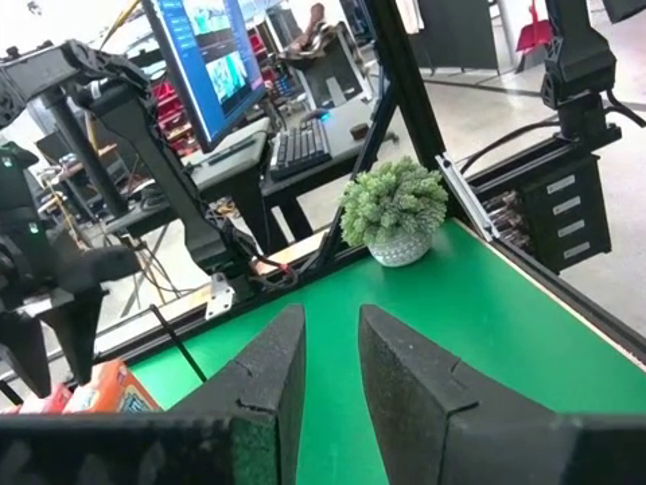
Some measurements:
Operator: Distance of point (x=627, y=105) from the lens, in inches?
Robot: 108.5 inches.
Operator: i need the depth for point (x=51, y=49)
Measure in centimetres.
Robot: 45.3 centimetres.
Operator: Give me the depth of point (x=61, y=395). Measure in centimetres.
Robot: 39.3 centimetres.
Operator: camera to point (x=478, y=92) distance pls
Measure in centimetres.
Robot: 437.5 centimetres.
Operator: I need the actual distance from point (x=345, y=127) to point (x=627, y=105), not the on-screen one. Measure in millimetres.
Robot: 2362 millimetres.
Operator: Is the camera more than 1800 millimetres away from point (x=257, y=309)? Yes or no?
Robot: No.
